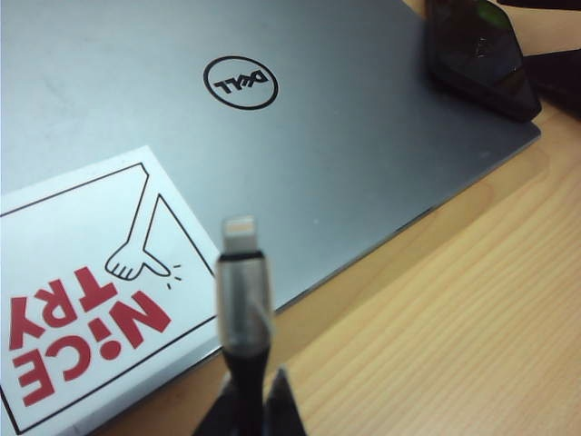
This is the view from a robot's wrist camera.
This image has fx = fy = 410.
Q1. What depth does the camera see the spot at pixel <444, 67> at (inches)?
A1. 10.1

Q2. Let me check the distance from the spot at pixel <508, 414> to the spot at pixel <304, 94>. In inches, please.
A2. 7.4

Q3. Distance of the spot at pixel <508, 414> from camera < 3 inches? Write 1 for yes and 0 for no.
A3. 0

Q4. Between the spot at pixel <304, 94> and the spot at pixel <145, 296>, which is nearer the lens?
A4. spot at pixel <145, 296>

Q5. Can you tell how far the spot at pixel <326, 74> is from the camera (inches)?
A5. 9.7

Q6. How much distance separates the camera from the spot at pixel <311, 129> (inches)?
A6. 8.7

